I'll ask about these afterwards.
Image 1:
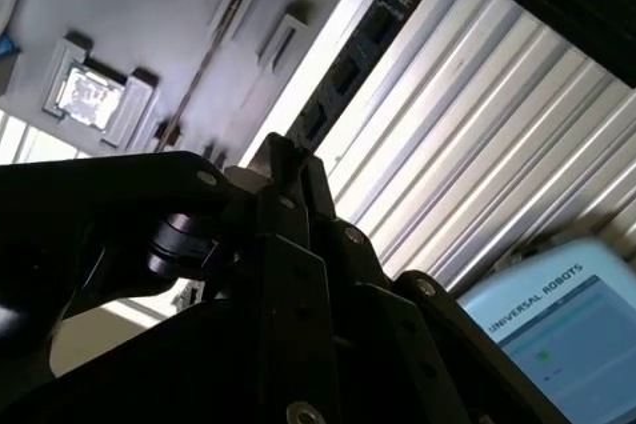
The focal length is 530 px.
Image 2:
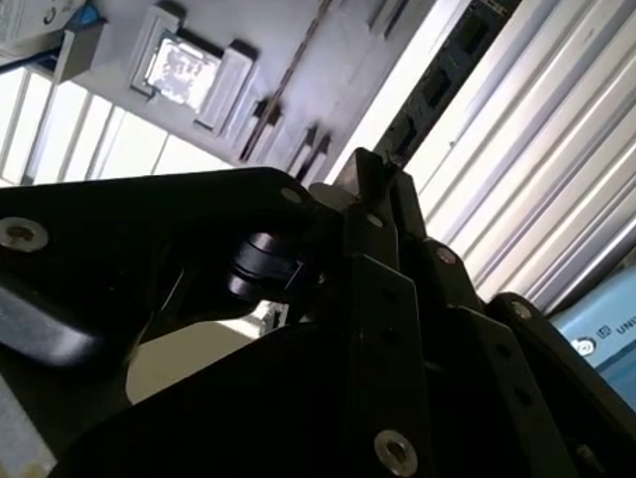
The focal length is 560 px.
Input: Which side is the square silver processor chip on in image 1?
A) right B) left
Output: B)
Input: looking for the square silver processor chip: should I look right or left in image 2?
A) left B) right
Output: A)
